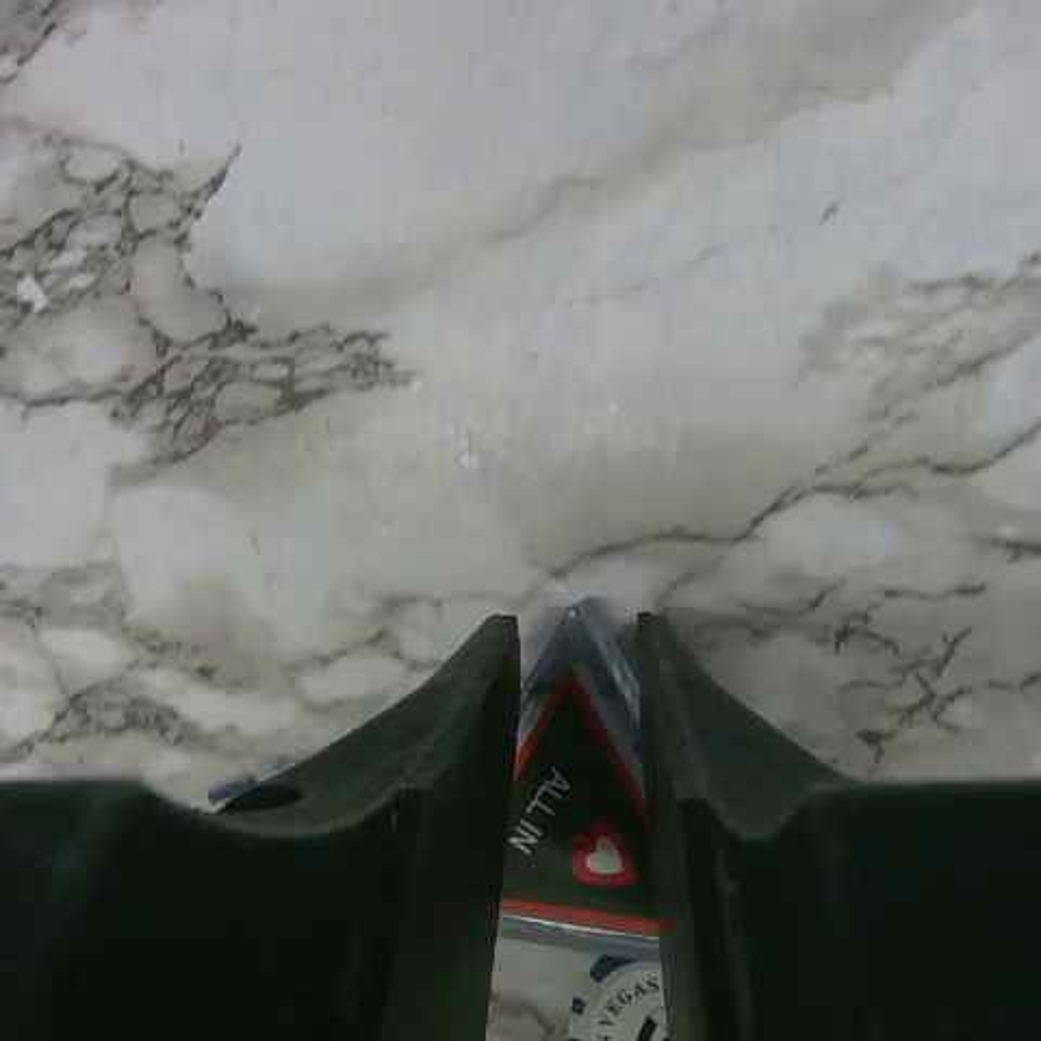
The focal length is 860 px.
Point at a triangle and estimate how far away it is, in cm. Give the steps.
Pixel: (575, 890)
Endpoints: (577, 947), (607, 619)
Size in the image = √((607 − 577)² + (947 − 619)²) = 329 px
Physical size ≈ 6.2 cm
Distance = focal length × physical size ÷ size in the image = 860 × 6.2 ÷ 329 = 16.2 cm
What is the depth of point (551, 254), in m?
0.152
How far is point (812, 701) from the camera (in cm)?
14.7
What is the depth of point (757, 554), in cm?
14.7
